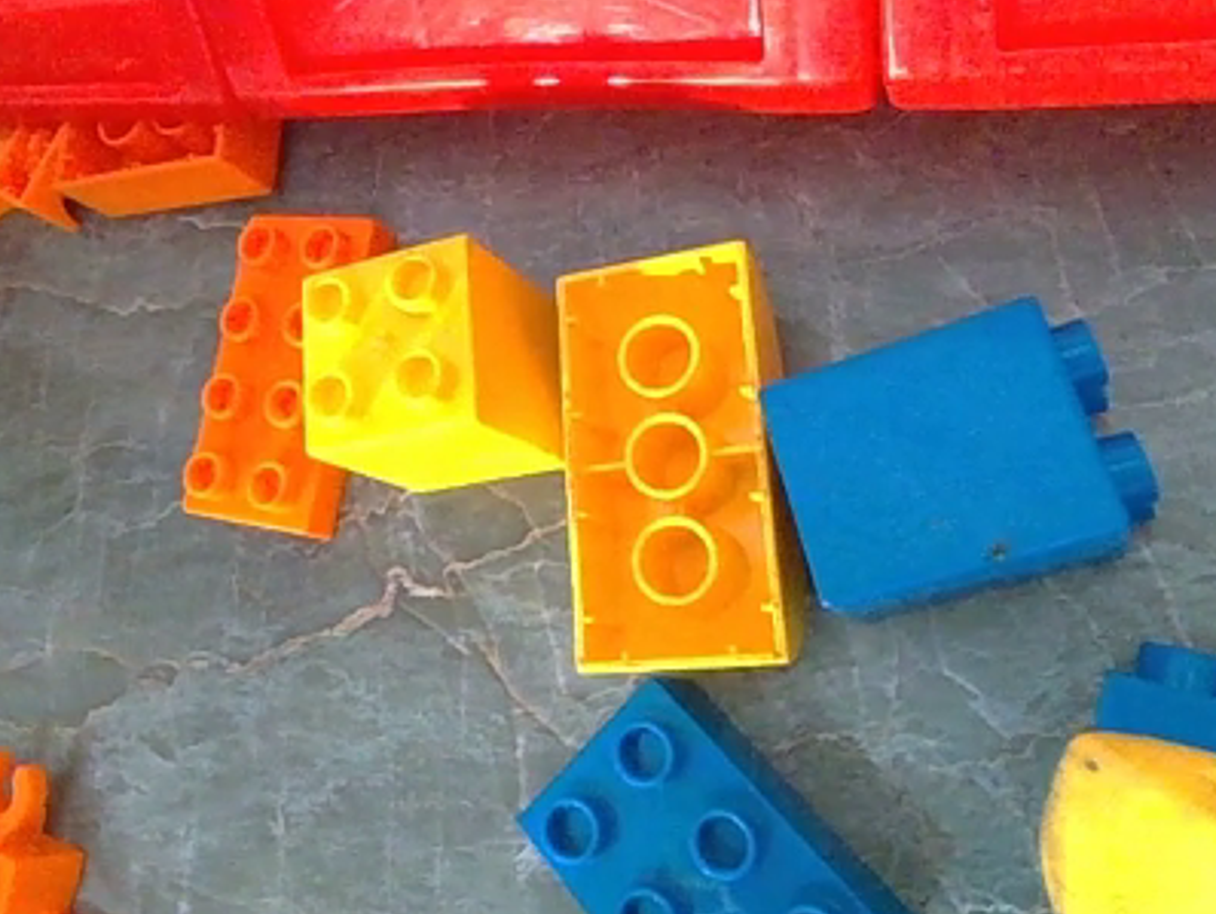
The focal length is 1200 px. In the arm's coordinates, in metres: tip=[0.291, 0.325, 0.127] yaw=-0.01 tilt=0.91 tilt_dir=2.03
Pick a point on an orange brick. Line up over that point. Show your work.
Orange brick: pixel (252, 475)
Spot straight below the gripper: (778, 773)
Offset right in the image ≈ -0.097 m
Offset up in the image ≈ 0.054 m
Image right, in the arm's axes = (cos(yaw), sin(yaw)) = (cos(-0.01), sin(-0.01)) = (1.000, -0.010)
Image up, in the arm's axes = (-sin(yaw), cos(yaw)) = (0.010, 1.000)
Move = offset right × image right + offset up × image up = -0.097 × (1.000, -0.010) + 0.054 × (0.010, 1.000) = (-0.096, 0.055) m
Target = tip + move = (0.291, 0.325) + (-0.096, 0.055) = (0.195, 0.380) m
Distance to move = √((-0.096)² + 0.055²) = 0.111 m
Already lined up (within 0.02 m)? 0.111 ≥ 0.02, so no
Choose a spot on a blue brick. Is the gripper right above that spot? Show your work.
Blue brick: pixel (719, 888)
Spot straight below the gripper: (778, 773)
Offset right in the image ≈ -0.009 m
Offset up in the image ≈ -0.015 m
Image right, in the arm's axes = (cos(yaw), sin(yaw)) = (cos(-0.01), sin(-0.01)) = (1.000, -0.010)
Image up, in the arm's axes = (-sin(yaw), cos(yaw)) = (0.010, 1.000)
Move = offset right × image right + offset up × image up = -0.009 × (1.000, -0.010) + (-0.015) × (0.010, 1.000) = (-0.009, -0.015) m
Target = tip + move = (0.291, 0.325) + (-0.009, -0.015) = (0.282, 0.310) m
Distance to move = √((-0.009)² + (-0.015)²) = 0.017 m
Lined up (within 0.02 m)? 0.017 < 0.02, so yes
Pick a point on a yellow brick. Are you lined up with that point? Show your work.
Yellow brick: pixel (426, 340)
Spot straight below the gripper: (778, 773)
Offset right in the image ≈ -0.043 m
Offset up in the image ≈ 0.065 m
Image right, in the arm's axes = (cos(yaw), sin(yaw)) = (cos(-0.01), sin(-0.01)) = (1.000, -0.010)
Image up, in the arm's axes = (-sin(yaw), cos(yaw)) = (0.010, 1.000)
Move = offset right × image right + offset up × image up = -0.043 × (1.000, -0.010) + 0.065 × (0.010, 1.000) = (-0.042, 0.065) m
Target = tip + move = (0.291, 0.325) + (-0.042, 0.065) = (0.249, 0.390) m
Distance to move = √((-0.042)² + 0.065²) = 0.077 m
Lined up (within 0.02 m)? 0.077 ≥ 0.02, so no
